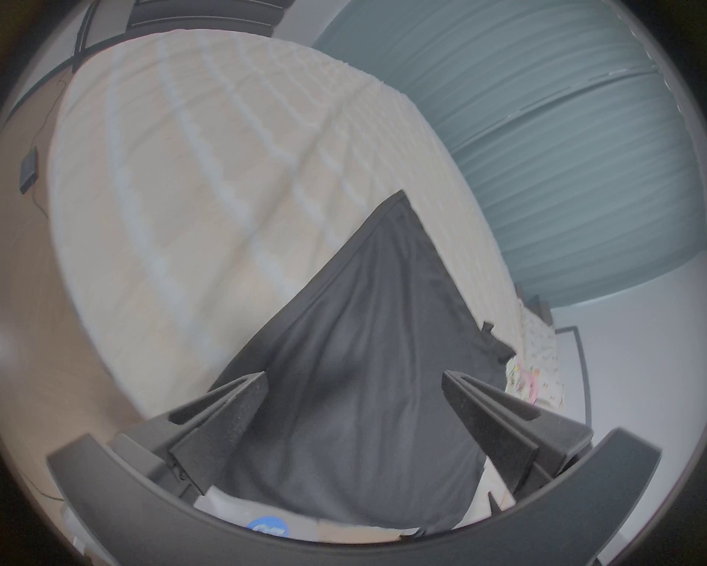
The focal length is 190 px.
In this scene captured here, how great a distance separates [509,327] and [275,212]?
100.5 centimetres

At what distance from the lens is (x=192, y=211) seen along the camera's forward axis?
115 mm

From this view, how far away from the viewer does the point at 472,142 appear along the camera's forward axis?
3.377 ft

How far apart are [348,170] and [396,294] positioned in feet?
0.607

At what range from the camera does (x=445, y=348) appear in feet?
0.923

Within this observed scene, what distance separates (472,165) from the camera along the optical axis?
1.136 meters

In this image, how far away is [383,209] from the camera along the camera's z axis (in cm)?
26.3

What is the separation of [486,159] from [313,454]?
67.45 inches

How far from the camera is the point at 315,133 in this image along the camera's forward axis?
216mm

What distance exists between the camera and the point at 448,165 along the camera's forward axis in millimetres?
764

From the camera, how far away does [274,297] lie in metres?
0.147

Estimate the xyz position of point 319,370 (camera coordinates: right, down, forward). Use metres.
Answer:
(-0.028, 0.071, 0.147)

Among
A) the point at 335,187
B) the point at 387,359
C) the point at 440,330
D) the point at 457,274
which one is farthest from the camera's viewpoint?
the point at 457,274

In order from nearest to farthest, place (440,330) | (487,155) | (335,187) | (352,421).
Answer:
1. (352,421)
2. (335,187)
3. (440,330)
4. (487,155)

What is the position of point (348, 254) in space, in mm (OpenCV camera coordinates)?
(-5, -30, 200)

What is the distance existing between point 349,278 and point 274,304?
0.078 meters

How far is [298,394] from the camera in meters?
0.130

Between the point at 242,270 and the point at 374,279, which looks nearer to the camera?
the point at 242,270

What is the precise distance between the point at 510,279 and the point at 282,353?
1.500 m

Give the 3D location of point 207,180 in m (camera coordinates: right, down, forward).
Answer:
(-0.123, -0.087, 0.126)

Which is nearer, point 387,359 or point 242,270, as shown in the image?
point 242,270

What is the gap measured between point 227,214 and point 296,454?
0.198 m
